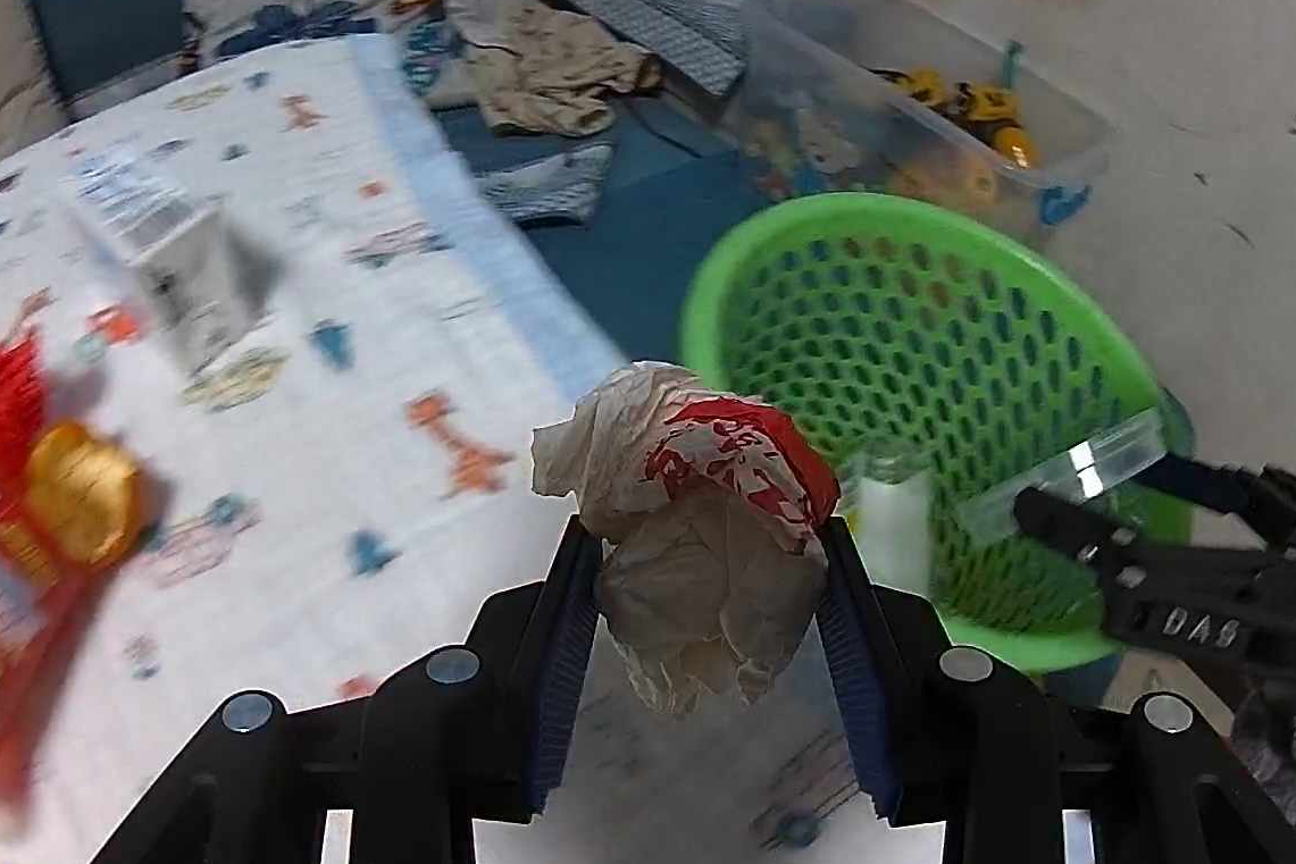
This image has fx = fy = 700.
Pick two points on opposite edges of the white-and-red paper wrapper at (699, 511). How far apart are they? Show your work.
Real span ≈ 5.9 cm
Endpoints: (627, 368), (780, 673)
Span in pixels = √((780 - 627)² + (673 - 368)²) = 341 px
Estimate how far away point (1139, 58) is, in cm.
68.6
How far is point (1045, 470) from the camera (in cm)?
23.7
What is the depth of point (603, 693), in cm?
19.2
